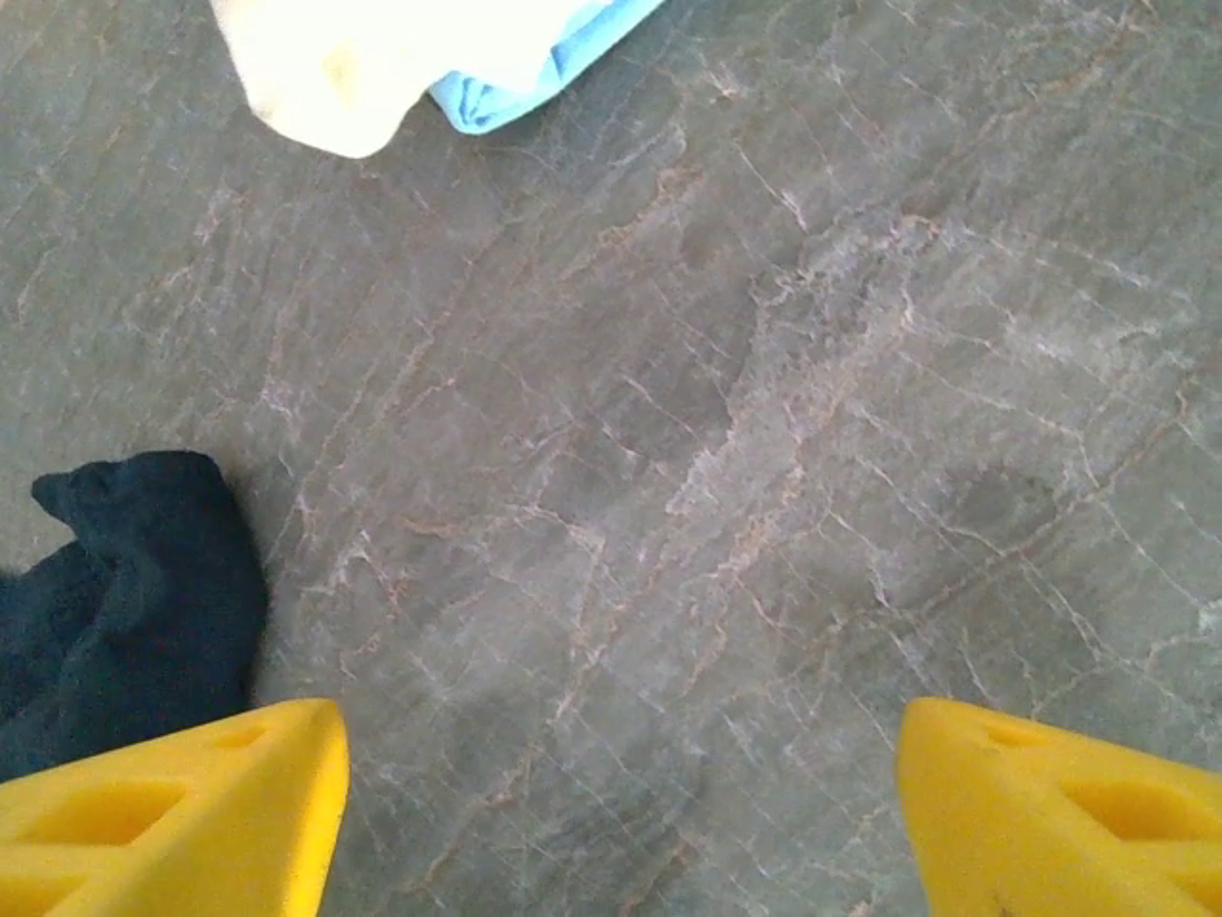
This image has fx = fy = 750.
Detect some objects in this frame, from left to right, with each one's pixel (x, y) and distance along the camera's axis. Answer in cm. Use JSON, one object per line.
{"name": "dark navy cloth", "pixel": [151, 621], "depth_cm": 25.0}
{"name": "white cloth", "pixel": [340, 77], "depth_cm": 18.7}
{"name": "light blue cloth", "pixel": [476, 107], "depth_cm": 20.5}

